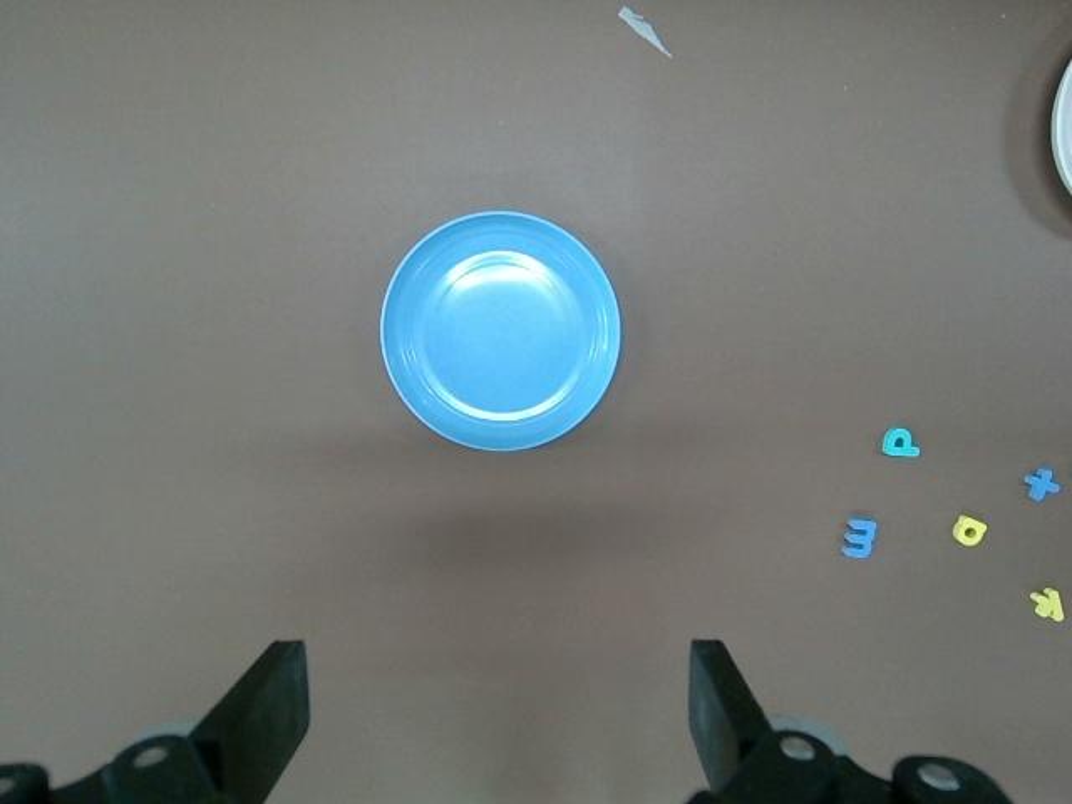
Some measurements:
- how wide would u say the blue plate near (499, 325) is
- Roughly 0.197 meters
